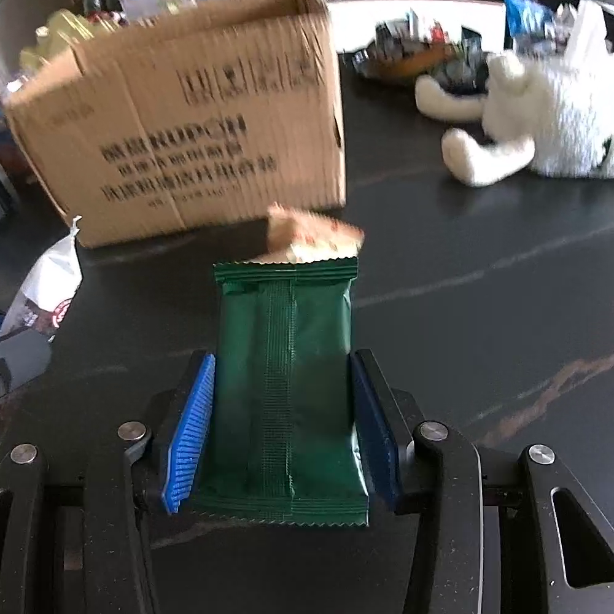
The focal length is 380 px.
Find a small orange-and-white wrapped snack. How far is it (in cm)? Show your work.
Location: (313, 236)
Endpoints: (267, 233), (359, 254)
Size in pixels = √((359 - 267)² + (254 - 233)²) = 94 px
True size ≈ 6.2 cm
Depth = focal length · true size / size in pixels = 380 · 6.2 / 94 = 25.1 cm
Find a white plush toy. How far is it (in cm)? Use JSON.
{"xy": [571, 122], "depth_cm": 24.1}
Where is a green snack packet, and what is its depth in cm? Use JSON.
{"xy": [285, 374], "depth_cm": 11.4}
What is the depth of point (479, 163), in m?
0.271
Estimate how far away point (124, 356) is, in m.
0.229
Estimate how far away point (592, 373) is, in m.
0.166
